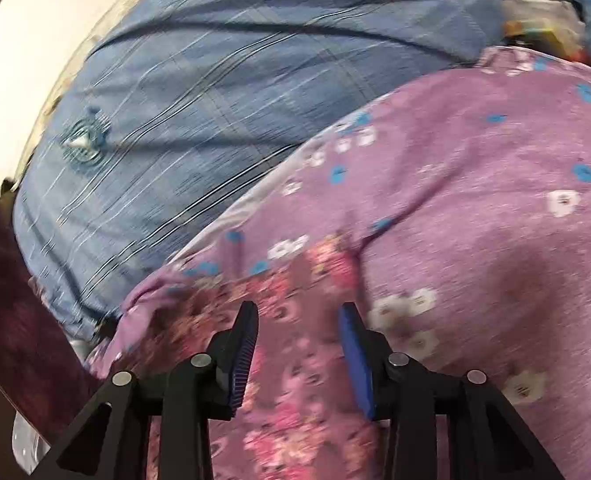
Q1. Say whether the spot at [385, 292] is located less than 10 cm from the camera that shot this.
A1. no

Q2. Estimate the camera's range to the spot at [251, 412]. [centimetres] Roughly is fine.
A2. 15 cm

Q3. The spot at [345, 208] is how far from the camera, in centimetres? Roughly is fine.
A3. 25 cm

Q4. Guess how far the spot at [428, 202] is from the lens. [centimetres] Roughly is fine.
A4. 19 cm

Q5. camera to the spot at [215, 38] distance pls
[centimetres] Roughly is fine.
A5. 27 cm

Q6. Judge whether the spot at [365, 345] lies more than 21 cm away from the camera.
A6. no

